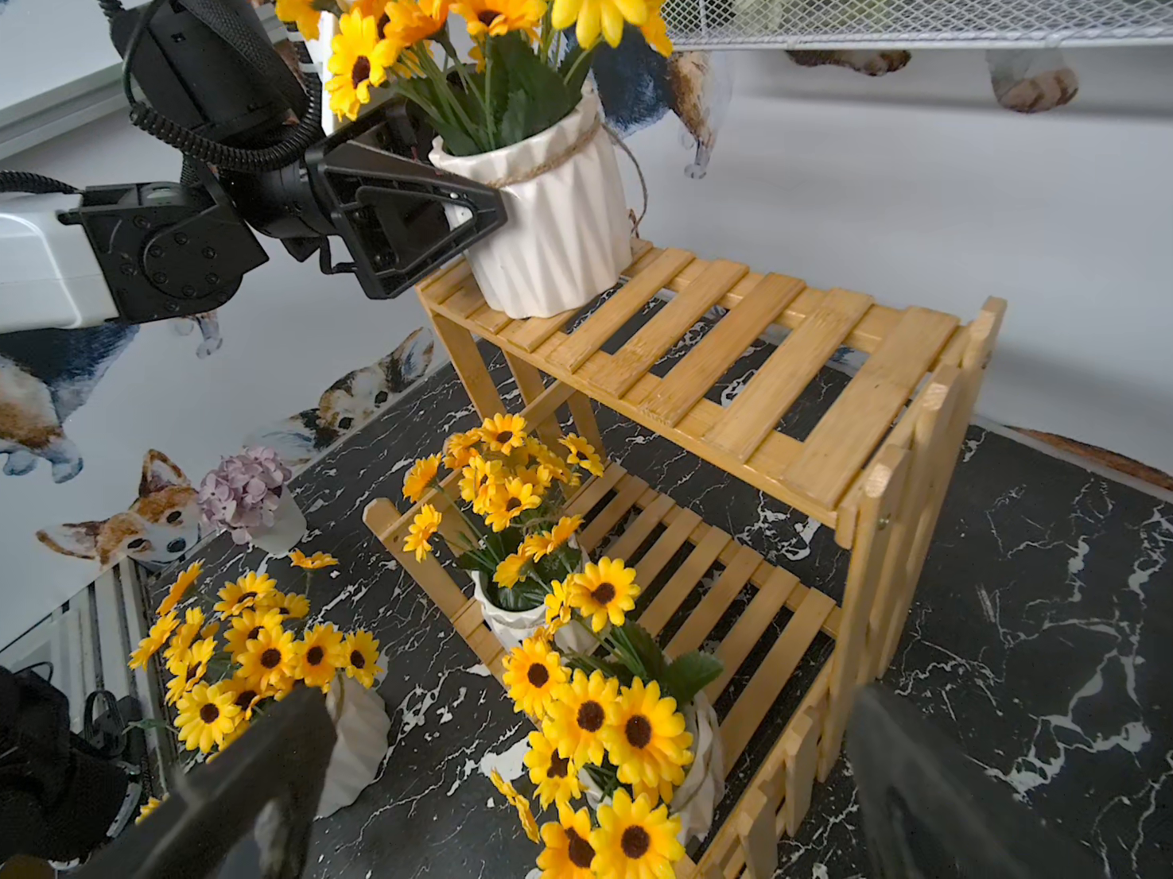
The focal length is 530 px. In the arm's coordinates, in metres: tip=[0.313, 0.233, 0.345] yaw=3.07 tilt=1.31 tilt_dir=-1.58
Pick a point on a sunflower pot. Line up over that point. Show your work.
Sunflower pot: pixel (549, 233)
Going straight down, the gripper lands: below the image
Error right in the image: about -0.024 m
Error up in the image: about 0.203 m
Image right, in the arm's axes = (cos(yaw), sin(yaw)) = (cos(3.07), sin(3.07)) = (-0.997, 0.072)
Image up, in the arm's axes = (-sin(yaw), cos(yaw)) = (-0.072, -0.997)
Move = error right * image right + error up * image up = -0.024 * (-0.997, 0.072) + 0.203 * (-0.072, -0.997) = (0.009, -0.204) m
Target = tip + move = (0.313, 0.233) + (0.009, -0.204) = (0.322, 0.029) m
Distance to move = sqrt(0.009^2 + (-0.204)^2) = 0.204 m
Lined up to begin with (within 0.02 m)? 0.204 >= 0.02, so no
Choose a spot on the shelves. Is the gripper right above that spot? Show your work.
Shelves: pixel (800, 373)
Going straight down, the gripper lands: below the image
Error right in the image: about 0.070 m
Error up in the image: about 0.124 m
Image right, in the arm's axes = (cos(yaw), sin(yaw)) = (cos(3.07), sin(3.07)) = (-0.997, 0.072)
Image up, in the arm's axes = (-sin(yaw), cos(yaw)) = (-0.072, -0.997)
Move = error right * image right + error up * image up = 0.070 * (-0.997, 0.072) + 0.124 * (-0.072, -0.997) = (-0.079, -0.119) m
Target = tip + move = (0.313, 0.233) + (-0.079, -0.119) = (0.234, 0.114) m
Distance to move = sqrt((-0.079)^2 + (-0.119)^2) = 0.143 m
Lined up (within 0.02 m)? 0.143 >= 0.02, so no
